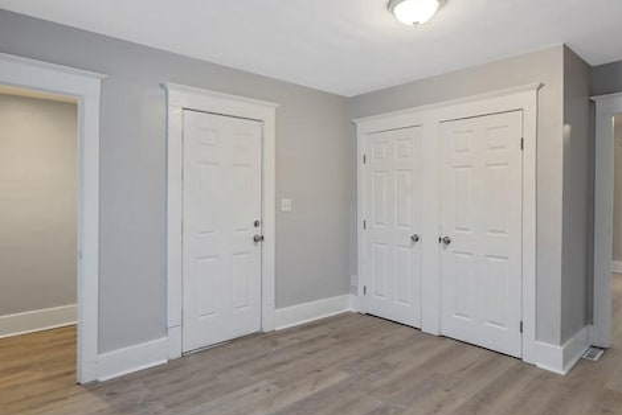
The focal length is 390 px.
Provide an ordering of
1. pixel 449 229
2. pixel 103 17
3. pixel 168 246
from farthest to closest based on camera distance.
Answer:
1. pixel 449 229
2. pixel 168 246
3. pixel 103 17

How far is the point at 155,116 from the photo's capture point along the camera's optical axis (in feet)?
10.2

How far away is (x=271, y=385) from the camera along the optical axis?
9.23 ft

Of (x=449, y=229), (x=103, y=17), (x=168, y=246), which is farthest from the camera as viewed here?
(x=449, y=229)

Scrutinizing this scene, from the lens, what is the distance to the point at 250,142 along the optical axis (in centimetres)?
374

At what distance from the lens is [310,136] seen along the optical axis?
14.1 ft

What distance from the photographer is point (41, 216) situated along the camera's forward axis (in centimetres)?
397

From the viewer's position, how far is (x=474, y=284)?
3639 millimetres

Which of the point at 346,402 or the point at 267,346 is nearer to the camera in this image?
the point at 346,402

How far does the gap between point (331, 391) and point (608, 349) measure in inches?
103

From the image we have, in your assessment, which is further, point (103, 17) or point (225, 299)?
point (225, 299)

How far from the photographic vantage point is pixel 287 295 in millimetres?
4109

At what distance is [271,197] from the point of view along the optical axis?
3916 millimetres

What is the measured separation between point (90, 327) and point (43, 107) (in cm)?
254

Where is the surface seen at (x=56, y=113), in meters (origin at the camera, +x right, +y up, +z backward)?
(-2.72, 1.01, -4.02)

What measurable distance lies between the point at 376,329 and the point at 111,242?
2.64 m

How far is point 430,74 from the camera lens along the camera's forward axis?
3814mm

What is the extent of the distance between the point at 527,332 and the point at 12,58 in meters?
4.30

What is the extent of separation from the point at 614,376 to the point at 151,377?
3.47m

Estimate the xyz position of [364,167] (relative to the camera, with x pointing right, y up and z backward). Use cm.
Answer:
(62, 47, -454)

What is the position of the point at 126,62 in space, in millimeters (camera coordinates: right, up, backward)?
(-1437, 1127, -2937)

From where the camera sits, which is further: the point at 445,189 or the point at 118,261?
the point at 445,189

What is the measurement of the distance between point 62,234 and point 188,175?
1910 millimetres
